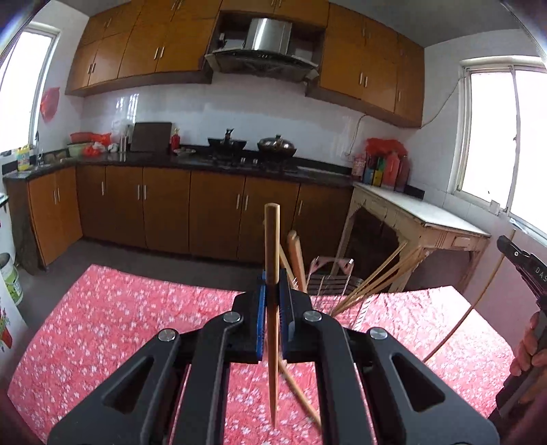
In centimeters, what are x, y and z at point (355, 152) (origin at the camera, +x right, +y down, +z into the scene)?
(83.2, -70.5, 193.9)

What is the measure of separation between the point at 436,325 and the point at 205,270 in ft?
4.74

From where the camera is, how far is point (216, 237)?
1.51 meters

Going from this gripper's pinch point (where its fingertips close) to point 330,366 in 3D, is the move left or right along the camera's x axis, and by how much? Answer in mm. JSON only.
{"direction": "right", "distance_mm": 18}

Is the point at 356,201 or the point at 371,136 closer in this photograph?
the point at 356,201

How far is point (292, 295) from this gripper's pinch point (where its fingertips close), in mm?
36

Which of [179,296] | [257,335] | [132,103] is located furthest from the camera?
[132,103]

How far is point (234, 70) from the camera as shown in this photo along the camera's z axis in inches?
58.05

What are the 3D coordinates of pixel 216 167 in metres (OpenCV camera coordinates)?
(-0.371, -0.357, 1.324)

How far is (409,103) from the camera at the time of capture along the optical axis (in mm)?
1426

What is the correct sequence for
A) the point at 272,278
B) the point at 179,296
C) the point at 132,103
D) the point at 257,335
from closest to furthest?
1. the point at 257,335
2. the point at 272,278
3. the point at 179,296
4. the point at 132,103

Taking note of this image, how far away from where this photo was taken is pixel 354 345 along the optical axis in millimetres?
67

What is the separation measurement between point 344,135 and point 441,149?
0.96 meters

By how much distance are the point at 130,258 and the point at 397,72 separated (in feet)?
9.21

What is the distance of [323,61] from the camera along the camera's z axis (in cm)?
126.1

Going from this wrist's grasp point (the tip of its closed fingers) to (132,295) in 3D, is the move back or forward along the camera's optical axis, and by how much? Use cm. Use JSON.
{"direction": "forward", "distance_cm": 23.4}

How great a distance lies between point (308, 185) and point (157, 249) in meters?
1.27

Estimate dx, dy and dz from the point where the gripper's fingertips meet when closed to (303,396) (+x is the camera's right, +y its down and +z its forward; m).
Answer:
(0.046, 0.229, 0.106)

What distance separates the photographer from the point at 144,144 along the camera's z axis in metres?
1.61

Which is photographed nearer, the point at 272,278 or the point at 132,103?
the point at 272,278

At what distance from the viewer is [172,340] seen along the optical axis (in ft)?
0.20

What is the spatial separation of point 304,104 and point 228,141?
33.65 inches

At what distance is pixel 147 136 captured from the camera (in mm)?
1594

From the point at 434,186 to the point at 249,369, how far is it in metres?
1.91

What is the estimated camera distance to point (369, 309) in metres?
0.46

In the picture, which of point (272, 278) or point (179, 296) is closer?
point (272, 278)

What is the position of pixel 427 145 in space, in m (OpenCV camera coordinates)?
(1.427, -0.702, 1.463)
